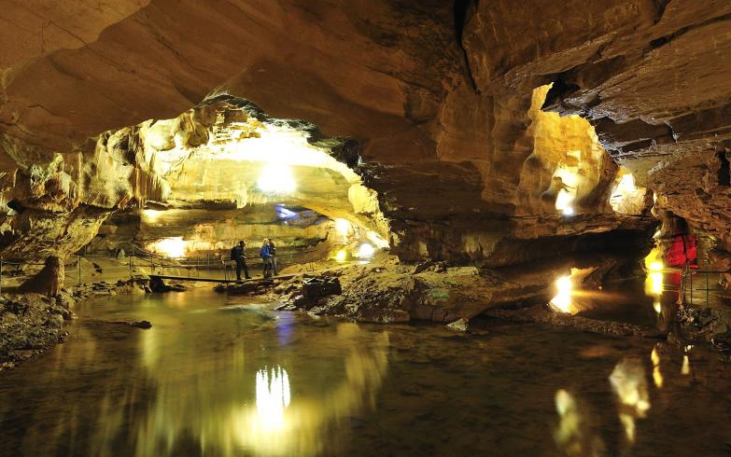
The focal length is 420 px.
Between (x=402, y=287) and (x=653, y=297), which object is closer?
(x=402, y=287)

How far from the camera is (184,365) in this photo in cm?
598

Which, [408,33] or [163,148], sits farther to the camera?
[163,148]

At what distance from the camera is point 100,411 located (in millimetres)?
4293

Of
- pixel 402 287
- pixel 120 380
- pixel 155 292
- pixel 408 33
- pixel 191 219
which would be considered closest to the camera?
pixel 120 380

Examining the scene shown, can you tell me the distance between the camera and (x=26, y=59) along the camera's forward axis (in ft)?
11.4

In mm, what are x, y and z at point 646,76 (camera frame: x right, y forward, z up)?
(3508, 5400, 1901)

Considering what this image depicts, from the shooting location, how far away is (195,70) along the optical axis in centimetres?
468

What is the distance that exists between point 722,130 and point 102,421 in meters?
8.53

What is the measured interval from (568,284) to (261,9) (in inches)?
547

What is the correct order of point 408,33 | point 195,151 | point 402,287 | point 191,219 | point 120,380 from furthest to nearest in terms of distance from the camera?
point 191,219
point 195,151
point 402,287
point 408,33
point 120,380

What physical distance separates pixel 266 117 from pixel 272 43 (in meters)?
2.11

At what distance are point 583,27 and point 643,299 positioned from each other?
10336 mm

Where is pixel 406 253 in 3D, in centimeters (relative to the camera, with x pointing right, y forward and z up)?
(115, 1194, -71)

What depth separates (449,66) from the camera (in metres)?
7.20

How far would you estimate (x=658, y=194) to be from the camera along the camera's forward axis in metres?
11.2

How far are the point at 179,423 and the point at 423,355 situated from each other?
3.69 metres

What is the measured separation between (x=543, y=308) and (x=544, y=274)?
1.28 m

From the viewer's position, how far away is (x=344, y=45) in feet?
19.8

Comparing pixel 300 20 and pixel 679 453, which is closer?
pixel 679 453

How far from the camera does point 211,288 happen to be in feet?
51.4

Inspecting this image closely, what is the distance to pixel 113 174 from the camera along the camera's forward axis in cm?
1095

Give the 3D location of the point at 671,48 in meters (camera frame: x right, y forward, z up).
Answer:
(3.43, 4.86, 2.02)
